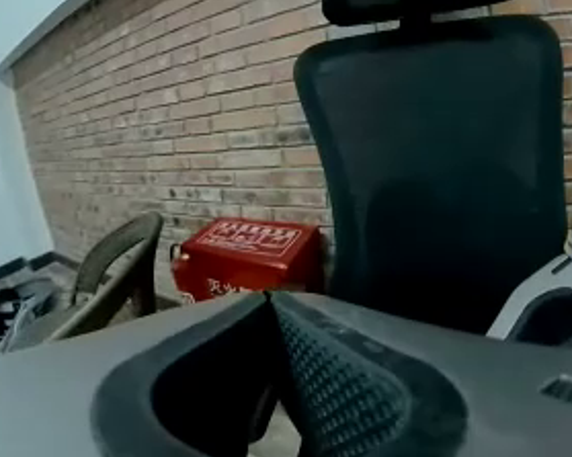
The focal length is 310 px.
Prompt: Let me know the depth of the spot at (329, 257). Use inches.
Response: 36.4in

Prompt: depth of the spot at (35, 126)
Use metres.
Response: 1.512m

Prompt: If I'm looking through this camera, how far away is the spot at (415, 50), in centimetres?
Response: 51.5cm

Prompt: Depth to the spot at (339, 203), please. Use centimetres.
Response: 61.5cm

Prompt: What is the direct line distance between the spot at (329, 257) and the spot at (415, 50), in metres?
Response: 0.603m

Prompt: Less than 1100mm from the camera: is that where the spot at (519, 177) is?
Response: Yes

